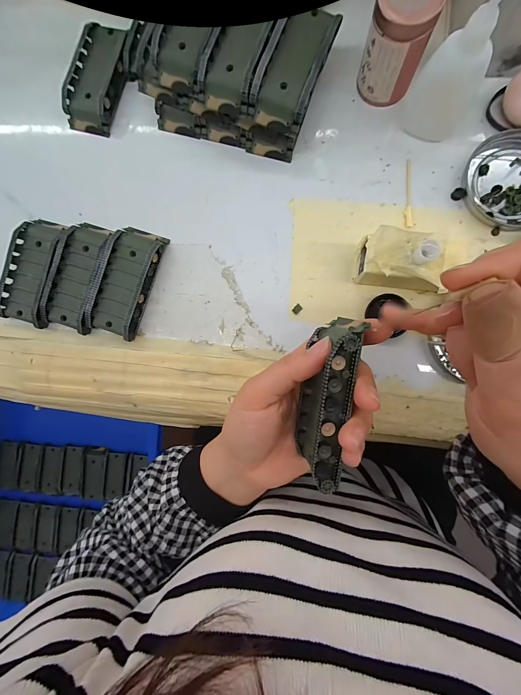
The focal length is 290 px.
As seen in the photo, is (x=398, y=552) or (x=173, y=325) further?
(x=173, y=325)

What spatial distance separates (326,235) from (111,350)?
0.22 meters

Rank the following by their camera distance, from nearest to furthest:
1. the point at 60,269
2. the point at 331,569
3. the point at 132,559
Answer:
1. the point at 331,569
2. the point at 132,559
3. the point at 60,269

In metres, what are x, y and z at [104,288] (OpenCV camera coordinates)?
(-0.139, -0.053, 0.261)

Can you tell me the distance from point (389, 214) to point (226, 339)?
0.18 metres

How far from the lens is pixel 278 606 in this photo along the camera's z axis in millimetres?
158

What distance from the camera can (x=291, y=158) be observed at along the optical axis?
263 mm

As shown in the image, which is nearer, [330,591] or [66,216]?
[330,591]

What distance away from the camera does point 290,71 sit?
0.23 meters

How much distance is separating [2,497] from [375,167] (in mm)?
827

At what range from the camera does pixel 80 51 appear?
0.27 metres

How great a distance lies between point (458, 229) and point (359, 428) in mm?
170

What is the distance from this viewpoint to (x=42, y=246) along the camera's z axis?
269 mm

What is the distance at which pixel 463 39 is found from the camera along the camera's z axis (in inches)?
7.31

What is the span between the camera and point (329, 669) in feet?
0.46

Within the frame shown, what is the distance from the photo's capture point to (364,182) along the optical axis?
25.6 centimetres

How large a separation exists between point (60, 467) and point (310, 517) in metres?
0.56

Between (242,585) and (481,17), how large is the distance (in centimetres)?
35.8

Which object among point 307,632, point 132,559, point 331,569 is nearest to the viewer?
point 307,632

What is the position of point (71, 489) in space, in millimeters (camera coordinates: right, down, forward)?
(-363, 273, 564)

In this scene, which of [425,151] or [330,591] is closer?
[330,591]

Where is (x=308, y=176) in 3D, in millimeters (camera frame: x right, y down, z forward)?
(42, -153, 262)

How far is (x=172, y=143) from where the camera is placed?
11.09 inches
